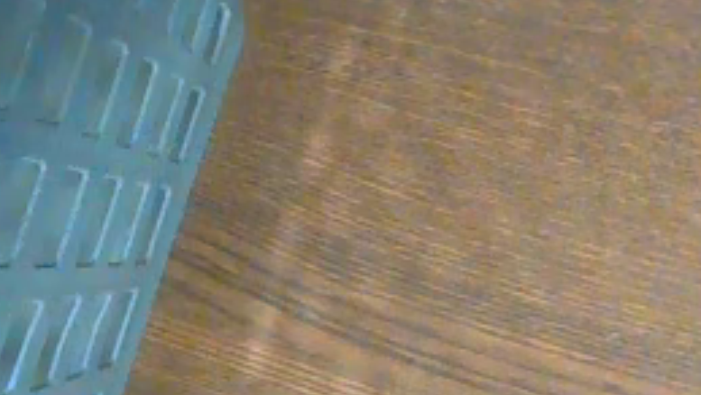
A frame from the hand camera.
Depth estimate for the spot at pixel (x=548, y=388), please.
Depth: 32.1 cm.
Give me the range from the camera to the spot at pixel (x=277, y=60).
That's 36.3 cm.
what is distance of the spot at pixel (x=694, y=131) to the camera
Around 31.6 cm.
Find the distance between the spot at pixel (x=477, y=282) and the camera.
It's 33.2 cm away.
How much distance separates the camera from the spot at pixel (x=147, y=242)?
Roughly 33.1 cm.
